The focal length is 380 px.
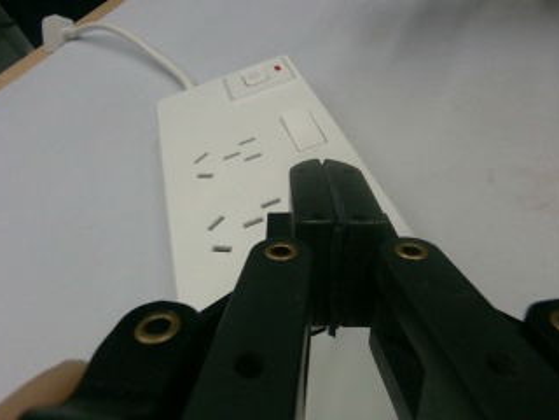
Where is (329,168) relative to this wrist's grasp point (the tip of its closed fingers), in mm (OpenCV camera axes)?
(1, -15, 6)

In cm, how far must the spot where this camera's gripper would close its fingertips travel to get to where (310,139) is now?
7.1

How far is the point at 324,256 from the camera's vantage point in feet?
0.29

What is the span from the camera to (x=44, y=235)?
216 millimetres

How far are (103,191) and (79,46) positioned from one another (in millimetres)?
250

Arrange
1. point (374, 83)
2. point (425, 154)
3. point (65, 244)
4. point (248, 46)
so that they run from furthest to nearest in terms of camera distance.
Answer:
point (248, 46) → point (374, 83) → point (65, 244) → point (425, 154)

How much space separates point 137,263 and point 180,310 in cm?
13.1

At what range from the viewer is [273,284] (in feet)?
0.23

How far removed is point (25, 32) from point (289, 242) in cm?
193.6

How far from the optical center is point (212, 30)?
1.129ft

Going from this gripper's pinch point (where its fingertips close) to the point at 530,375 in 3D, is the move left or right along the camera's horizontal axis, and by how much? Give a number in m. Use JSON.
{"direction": "right", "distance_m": 0.018}

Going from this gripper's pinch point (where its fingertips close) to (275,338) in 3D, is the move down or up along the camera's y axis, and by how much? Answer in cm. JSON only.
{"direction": "down", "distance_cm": 1.7}

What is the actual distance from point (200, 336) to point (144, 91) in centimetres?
27.7

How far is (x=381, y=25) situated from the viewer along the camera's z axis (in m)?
0.28

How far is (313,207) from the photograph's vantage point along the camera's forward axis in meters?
0.09

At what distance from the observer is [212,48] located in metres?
0.32

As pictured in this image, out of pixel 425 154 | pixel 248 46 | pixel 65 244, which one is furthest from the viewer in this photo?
pixel 248 46

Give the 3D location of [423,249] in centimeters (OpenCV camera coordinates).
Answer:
(3.0, 0.8, 7.7)

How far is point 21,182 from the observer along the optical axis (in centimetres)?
25.7

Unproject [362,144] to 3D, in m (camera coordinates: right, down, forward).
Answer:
(0.044, -0.035, 0.200)

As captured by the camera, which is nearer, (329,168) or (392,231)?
(392,231)

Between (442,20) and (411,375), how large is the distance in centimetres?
26.9

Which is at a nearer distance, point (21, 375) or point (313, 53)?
point (21, 375)

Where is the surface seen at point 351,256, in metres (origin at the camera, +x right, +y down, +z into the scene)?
(0.017, 0.011, 0.086)

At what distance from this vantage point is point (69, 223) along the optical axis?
218 millimetres

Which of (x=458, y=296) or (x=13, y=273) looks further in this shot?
(x=13, y=273)

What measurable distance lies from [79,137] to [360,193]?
24.9cm
